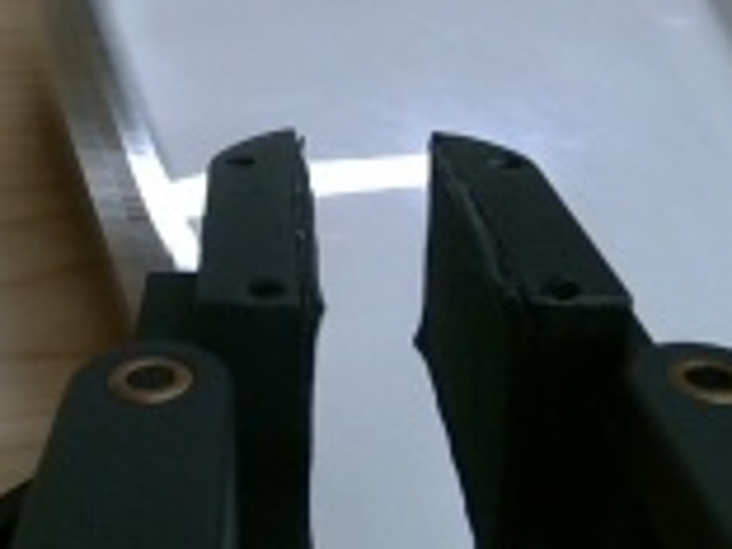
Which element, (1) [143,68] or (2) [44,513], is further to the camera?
(1) [143,68]

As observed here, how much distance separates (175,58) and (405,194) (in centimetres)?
4.2

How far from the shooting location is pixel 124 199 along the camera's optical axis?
0.332 ft

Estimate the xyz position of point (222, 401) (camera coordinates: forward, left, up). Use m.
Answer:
(0.068, 0.010, -0.008)

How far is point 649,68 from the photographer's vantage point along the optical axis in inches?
7.87

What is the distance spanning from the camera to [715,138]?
201 millimetres

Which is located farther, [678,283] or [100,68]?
[678,283]

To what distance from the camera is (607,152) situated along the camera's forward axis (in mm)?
185

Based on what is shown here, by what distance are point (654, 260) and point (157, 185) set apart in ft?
0.35

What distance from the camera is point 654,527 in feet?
0.21

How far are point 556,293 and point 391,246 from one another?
80 millimetres

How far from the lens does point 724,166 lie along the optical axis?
0.20 m

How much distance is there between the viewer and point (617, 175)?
18.4 cm

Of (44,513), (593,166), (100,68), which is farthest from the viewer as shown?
(593,166)

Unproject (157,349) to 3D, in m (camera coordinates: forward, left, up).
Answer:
(0.072, 0.015, -0.005)

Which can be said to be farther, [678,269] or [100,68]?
[678,269]

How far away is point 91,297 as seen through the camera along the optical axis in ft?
0.44

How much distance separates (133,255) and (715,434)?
5.8cm

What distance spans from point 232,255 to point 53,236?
6.4 cm

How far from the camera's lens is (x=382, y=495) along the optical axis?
0.432ft

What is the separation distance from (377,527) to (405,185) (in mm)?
56

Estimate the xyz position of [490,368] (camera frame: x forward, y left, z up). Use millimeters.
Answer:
(80, -9, -7)

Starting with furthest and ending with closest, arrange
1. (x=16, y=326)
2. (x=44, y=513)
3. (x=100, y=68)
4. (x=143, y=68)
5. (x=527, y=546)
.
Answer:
(x=143, y=68) > (x=16, y=326) > (x=100, y=68) > (x=527, y=546) > (x=44, y=513)
